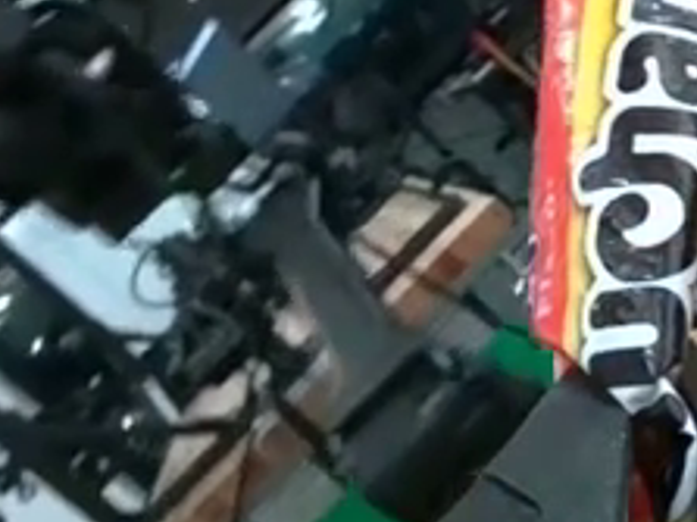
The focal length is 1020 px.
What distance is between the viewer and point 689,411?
8.8cm

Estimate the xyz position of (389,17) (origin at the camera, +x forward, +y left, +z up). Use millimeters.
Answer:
(3941, -162, 929)

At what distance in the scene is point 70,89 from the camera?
0.341 m

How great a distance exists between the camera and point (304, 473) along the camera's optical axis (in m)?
1.595

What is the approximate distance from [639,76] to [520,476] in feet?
0.145

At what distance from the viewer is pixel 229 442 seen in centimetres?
165.4

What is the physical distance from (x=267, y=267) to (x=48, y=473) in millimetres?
1307

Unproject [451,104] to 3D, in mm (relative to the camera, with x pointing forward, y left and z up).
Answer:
(3936, -400, 600)

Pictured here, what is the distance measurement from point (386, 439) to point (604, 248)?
1.344 ft

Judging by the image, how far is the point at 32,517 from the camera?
6.335ft

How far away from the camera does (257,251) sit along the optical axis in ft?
2.255

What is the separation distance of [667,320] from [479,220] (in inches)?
56.34

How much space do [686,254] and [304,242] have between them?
22.51 inches

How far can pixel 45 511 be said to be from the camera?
194.4 centimetres

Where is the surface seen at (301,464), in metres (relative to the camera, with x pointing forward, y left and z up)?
(1.579, 0.062, -0.301)

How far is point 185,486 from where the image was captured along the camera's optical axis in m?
1.677

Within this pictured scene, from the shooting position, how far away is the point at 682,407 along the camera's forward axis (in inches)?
3.52
